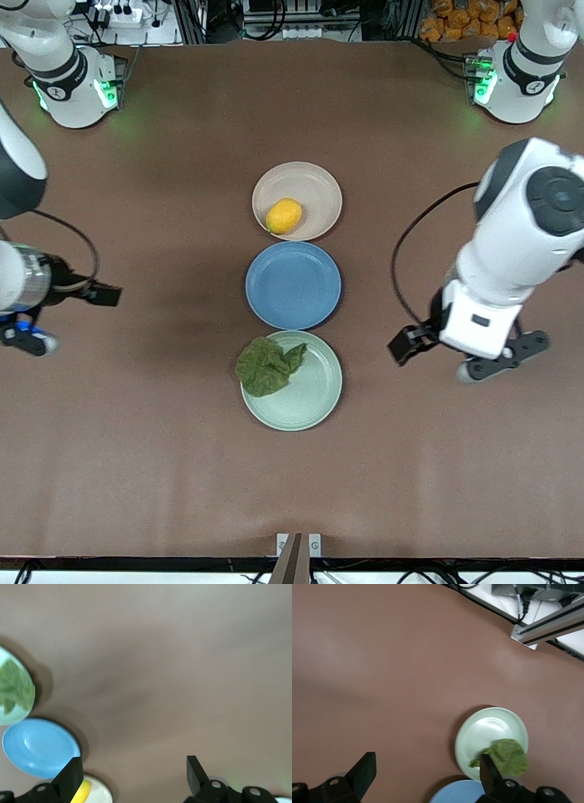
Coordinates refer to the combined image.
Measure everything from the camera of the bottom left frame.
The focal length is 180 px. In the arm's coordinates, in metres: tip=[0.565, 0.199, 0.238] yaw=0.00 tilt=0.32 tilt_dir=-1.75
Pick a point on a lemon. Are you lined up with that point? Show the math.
Lemon: at (82, 792)
Spot straight below the gripper: (147, 673)
Offset right in the picture ~ -0.182 m
Offset up in the picture ~ -0.331 m
Picture right, in the arm's axes = (cos(yaw), sin(yaw)) = (cos(0.00), sin(0.00)) = (1.000, 0.000)
Picture up, in the arm's axes = (-sin(yaw), cos(yaw)) = (0.000, 1.000)
Move = offset right * picture right + offset up * picture up = -0.182 * (1.000, 0.000) + (-0.331) * (0.000, 1.000) = (-0.182, -0.331) m
New position = tip + move = (0.565, 0.199) + (-0.182, -0.331) = (0.383, -0.132) m
Length of the move = sqrt((-0.182)**2 + (-0.331)**2) = 0.378 m
Lined up (within 0.02 m)? 0.378 >= 0.02, so no
